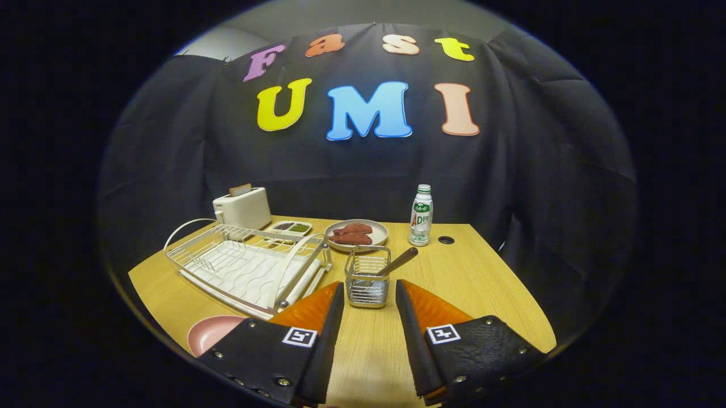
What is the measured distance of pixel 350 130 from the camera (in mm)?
667

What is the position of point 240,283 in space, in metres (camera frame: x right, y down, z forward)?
(-0.292, 0.186, 0.316)

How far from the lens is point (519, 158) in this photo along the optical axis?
565 millimetres

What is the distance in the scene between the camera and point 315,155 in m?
0.712

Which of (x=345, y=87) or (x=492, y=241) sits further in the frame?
(x=492, y=241)

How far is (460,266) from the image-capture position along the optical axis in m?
0.414

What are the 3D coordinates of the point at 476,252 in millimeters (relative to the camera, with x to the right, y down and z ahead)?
(317, 139, 471)

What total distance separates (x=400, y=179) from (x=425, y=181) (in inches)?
3.79

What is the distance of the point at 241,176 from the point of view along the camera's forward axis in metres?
0.768

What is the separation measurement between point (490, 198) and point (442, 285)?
1.769ft

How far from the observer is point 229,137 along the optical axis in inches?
27.73

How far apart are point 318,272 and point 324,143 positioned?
0.569 meters

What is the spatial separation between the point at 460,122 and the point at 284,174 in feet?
2.588

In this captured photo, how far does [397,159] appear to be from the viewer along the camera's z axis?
2.236 ft

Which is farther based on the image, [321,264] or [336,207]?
[336,207]

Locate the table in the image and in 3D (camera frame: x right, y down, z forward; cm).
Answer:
(482,283), at (25.6, 18.8, 33.4)

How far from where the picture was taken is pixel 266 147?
0.717 meters

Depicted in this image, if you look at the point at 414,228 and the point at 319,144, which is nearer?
the point at 414,228
